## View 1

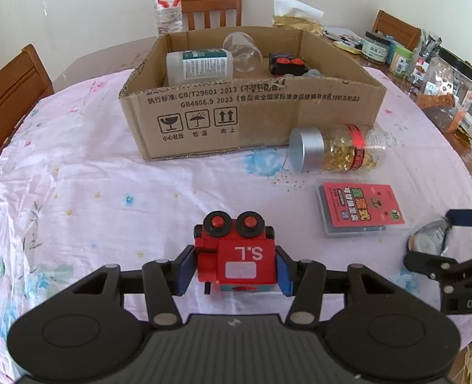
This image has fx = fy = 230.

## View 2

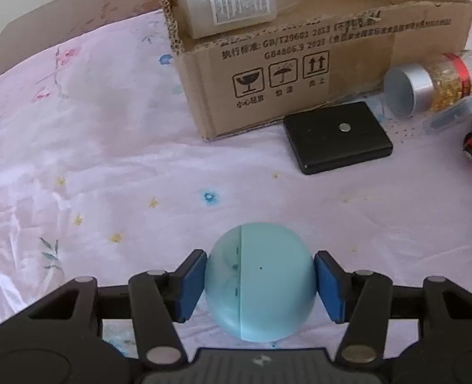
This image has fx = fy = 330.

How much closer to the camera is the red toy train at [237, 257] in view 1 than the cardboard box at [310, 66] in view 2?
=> 7.6 centimeters.
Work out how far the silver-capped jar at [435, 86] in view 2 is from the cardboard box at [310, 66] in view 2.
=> 9.4 centimeters.
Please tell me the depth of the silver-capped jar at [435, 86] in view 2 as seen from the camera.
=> 19.8 centimeters.
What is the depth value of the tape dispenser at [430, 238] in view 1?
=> 15.4 centimeters.
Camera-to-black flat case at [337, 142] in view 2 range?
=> 21.2 centimeters.
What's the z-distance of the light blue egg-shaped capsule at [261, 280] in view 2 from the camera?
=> 13.3 centimeters.
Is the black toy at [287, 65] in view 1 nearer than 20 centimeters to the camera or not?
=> No.
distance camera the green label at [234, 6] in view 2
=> 26.1 centimeters.
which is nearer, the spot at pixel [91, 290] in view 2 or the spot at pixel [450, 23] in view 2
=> The spot at pixel [91, 290] in view 2.
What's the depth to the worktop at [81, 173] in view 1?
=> 20.8 centimeters.
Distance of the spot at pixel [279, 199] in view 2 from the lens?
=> 20.3 centimeters.
